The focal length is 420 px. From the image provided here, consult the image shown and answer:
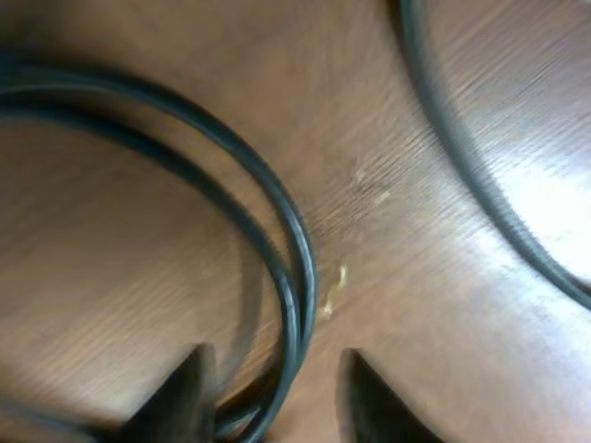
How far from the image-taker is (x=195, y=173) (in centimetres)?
11.9

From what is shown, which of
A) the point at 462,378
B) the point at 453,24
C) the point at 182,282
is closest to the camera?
the point at 453,24

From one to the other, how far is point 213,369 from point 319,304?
0.046 meters

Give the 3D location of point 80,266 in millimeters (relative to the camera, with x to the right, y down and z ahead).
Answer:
(-68, 14, 129)

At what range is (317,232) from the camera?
12.8 cm

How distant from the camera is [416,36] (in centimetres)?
10.7

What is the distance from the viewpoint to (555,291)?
141 millimetres

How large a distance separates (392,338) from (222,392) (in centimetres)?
6.5

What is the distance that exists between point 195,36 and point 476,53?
7.3 cm

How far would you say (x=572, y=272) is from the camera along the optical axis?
0.138 m

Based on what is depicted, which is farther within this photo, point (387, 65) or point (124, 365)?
point (124, 365)

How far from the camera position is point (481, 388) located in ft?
0.515

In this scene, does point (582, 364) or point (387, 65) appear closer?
point (387, 65)

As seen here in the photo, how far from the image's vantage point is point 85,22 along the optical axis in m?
0.102

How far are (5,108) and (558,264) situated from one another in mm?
171

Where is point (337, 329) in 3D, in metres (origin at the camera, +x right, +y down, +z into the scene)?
(0.014, 0.037, 0.143)

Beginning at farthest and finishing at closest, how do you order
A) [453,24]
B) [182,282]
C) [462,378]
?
1. [462,378]
2. [182,282]
3. [453,24]

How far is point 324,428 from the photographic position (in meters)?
0.162

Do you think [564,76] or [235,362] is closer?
[564,76]

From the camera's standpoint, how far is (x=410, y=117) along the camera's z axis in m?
0.116

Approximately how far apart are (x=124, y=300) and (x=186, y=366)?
6.5cm

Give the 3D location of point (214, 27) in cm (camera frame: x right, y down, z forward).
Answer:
(-2.1, -4.9, 10.4)

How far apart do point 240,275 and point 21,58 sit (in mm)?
85
